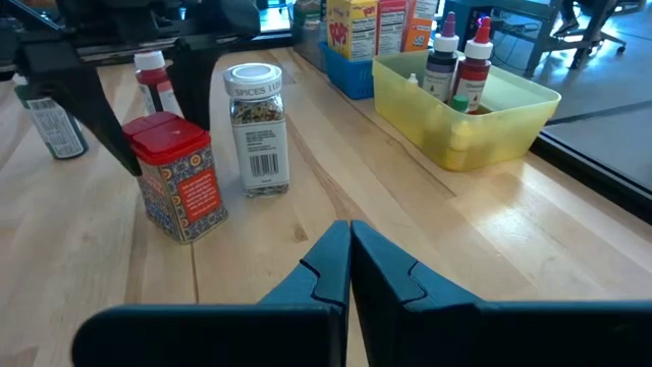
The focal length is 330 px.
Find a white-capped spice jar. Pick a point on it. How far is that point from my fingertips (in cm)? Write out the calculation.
Where the fingertips would meet: pixel (356, 240), depth: about 10.9 cm
White-capped spice jar: pixel (255, 128), depth: about 25.9 cm
Forward = object depth - fingertip depth = 25.9 - 10.9 = 15.0 cm
Right of the fingertips: about -6.4 cm
Down from the fingertips: about -6.1 cm
Total distance = sqrt(forward^2 + right^2 + down^2) = sqrt(15.0^2 + (-6.4)^2 + (-6.1)^2) = 17.4 cm
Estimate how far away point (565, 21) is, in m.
2.732
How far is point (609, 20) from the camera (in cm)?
344.6
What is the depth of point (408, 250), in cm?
25.4
